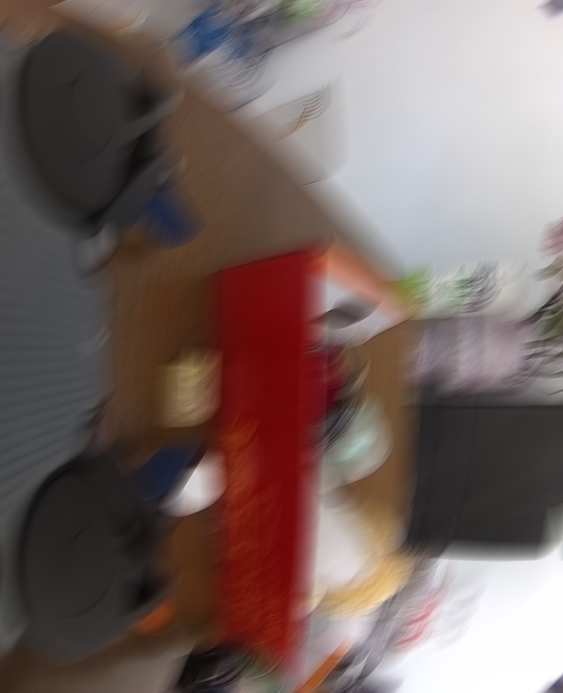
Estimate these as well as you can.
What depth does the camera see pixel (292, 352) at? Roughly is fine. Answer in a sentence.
It's roughly 14 cm from the lens.

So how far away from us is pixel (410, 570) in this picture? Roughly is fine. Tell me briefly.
Approximately 42 cm.

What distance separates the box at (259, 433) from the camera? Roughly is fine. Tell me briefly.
Looks like 15 cm.

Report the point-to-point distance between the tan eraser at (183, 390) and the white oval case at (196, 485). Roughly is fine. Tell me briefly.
About 5 cm.

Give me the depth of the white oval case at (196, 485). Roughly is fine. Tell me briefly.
Looks like 15 cm.

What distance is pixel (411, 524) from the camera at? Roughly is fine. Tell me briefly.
44 cm.

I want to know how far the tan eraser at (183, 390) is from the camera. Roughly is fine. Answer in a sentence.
Its depth is about 15 cm.

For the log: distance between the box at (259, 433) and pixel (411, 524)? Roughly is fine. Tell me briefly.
About 45 cm, straight-line.

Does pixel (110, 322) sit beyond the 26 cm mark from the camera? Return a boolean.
false

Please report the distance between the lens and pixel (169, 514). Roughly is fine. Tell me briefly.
9 cm from the camera.

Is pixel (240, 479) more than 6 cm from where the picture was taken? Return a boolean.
true

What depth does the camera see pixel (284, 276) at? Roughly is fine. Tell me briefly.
Close to 15 cm.

